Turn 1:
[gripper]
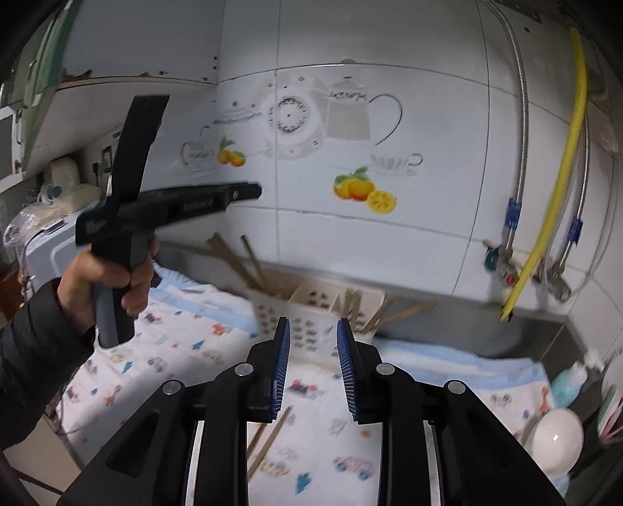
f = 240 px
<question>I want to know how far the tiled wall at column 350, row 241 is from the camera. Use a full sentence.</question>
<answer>Looking through the camera, the tiled wall at column 350, row 241 is about 395 mm away.</answer>
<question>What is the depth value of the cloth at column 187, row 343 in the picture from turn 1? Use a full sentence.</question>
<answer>The cloth at column 187, row 343 in the picture from turn 1 is at a depth of 408 mm.</answer>
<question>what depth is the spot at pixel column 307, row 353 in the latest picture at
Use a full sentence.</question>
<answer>The range from the camera to the spot at pixel column 307, row 353 in the latest picture is 364 mm.</answer>
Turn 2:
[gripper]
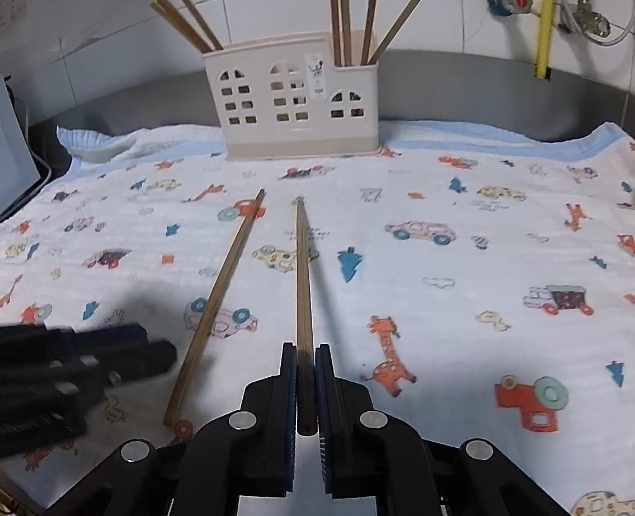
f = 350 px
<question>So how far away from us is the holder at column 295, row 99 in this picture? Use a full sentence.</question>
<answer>Seen from the camera, the holder at column 295, row 99 lies at a depth of 351 mm.</answer>
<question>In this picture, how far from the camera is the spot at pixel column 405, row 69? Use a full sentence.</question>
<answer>Relative to the camera, the spot at pixel column 405, row 69 sits at a depth of 409 mm.</answer>
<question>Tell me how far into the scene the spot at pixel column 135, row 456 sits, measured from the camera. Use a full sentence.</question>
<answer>In camera coordinates, the spot at pixel column 135, row 456 has a depth of 58 mm.</answer>
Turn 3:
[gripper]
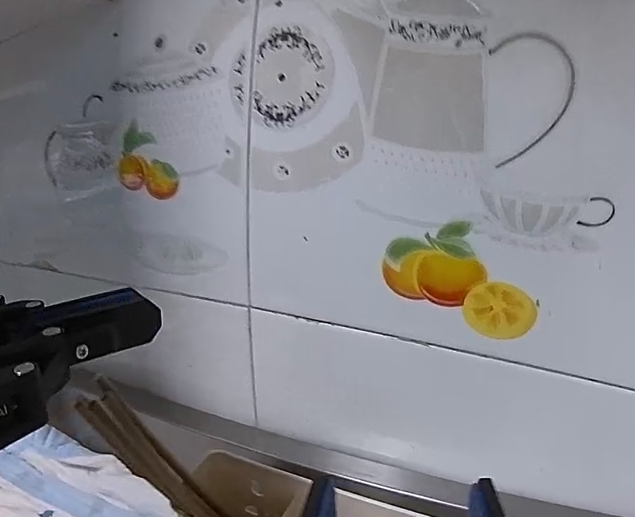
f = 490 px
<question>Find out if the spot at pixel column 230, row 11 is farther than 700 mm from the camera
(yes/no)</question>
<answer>No.</answer>
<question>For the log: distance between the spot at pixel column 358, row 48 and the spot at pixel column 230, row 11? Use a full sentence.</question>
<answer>The distance of the spot at pixel column 358, row 48 from the spot at pixel column 230, row 11 is about 97 mm.</answer>
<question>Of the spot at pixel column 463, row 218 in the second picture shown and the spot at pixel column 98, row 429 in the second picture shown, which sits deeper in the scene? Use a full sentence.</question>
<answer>Looking at the spot at pixel column 463, row 218 in the second picture shown and the spot at pixel column 98, row 429 in the second picture shown, the one further back is the spot at pixel column 463, row 218 in the second picture shown.</answer>
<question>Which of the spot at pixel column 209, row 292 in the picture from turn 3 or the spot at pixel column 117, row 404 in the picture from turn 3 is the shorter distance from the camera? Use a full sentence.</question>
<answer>Of the spot at pixel column 209, row 292 in the picture from turn 3 and the spot at pixel column 117, row 404 in the picture from turn 3, the one in front from the camera's view is the spot at pixel column 117, row 404 in the picture from turn 3.</answer>
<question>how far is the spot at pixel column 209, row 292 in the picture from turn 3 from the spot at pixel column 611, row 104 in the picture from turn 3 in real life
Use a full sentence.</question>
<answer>As the crow flies, the spot at pixel column 611, row 104 in the picture from turn 3 to the spot at pixel column 209, row 292 in the picture from turn 3 is 303 mm.</answer>
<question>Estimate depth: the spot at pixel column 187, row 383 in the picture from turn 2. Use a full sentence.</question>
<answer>From the lens, the spot at pixel column 187, row 383 in the picture from turn 2 is about 176 mm away.</answer>
